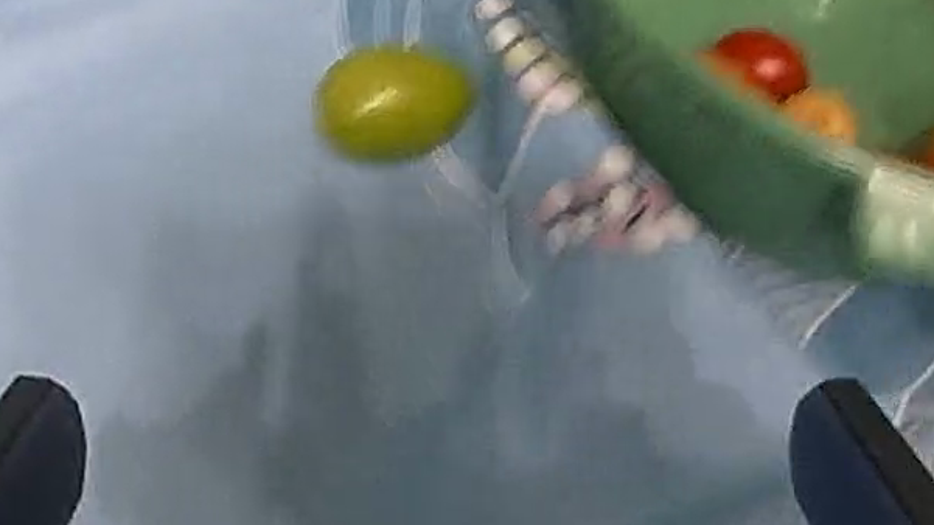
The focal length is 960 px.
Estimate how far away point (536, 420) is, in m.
0.22
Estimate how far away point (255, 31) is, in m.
0.30
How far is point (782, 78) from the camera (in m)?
0.27
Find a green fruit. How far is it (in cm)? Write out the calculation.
Position in the image: (393, 103)
Edges: (313, 104), (473, 104)
Span in pixels = 473 - 313 = 160 px
Real span ≈ 4.5 cm
Depth = focal length * real span / span in pixels = 960 * 4.5 / 160 = 27.0 cm
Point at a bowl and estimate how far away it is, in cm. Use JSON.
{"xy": [650, 33], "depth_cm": 20.5}
